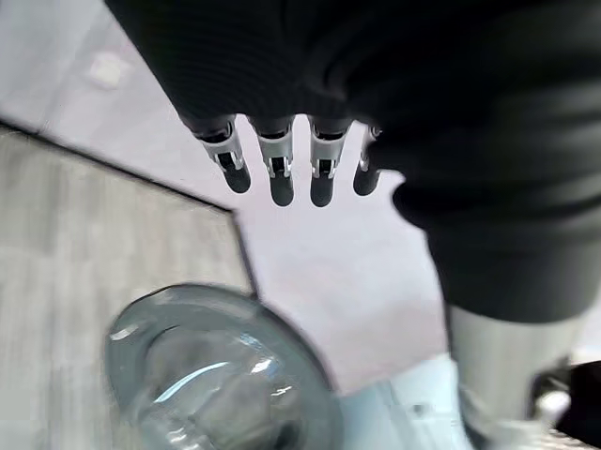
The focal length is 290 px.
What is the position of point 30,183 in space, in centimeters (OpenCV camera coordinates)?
(-84.5, -17.8, 90.0)

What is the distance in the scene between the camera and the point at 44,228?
857mm

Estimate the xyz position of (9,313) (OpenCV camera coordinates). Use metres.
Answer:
(-0.690, 0.169, 0.680)

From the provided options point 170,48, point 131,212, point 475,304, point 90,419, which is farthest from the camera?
point 131,212

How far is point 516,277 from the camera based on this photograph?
9.6cm

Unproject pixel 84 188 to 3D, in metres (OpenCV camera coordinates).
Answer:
(-0.782, -0.184, 1.038)

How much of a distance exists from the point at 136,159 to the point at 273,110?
1.274m

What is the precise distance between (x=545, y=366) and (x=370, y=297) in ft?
3.307

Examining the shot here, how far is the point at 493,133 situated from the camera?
6.7cm

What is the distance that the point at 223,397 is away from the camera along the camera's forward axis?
54.3 centimetres

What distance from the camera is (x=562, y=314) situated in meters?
0.101

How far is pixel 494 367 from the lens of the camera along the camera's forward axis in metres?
0.127

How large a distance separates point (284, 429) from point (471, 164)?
0.586m

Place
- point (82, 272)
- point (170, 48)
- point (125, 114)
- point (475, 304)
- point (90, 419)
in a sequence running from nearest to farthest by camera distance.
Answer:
1. point (170, 48)
2. point (475, 304)
3. point (90, 419)
4. point (82, 272)
5. point (125, 114)

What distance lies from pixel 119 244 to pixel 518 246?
3.831ft

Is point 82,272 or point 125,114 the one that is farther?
point 125,114

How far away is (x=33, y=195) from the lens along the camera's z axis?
2.907ft

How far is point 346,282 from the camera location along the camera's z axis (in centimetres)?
116.3

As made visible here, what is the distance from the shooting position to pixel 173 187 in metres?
1.329

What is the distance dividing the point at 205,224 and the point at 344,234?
695 mm

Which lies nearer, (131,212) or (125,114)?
(125,114)

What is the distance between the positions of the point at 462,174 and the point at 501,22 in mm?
35

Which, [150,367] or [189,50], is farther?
[150,367]
